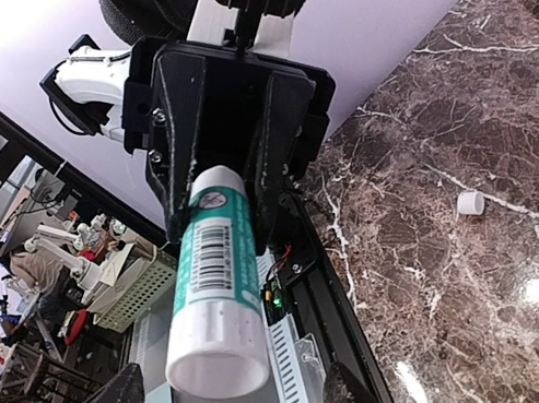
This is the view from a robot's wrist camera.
Q: Turning the photo 90 degrees so its right edge becomes the bottom, would the small white cap at pixel 469,203 be above or below the gripper?
(A) below
(B) above
A: A
Q: Splitting the photo into two halves along a vertical line through the gripper, is the small white cap at pixel 469,203 found in the right or left part?
(A) left
(B) right
A: B
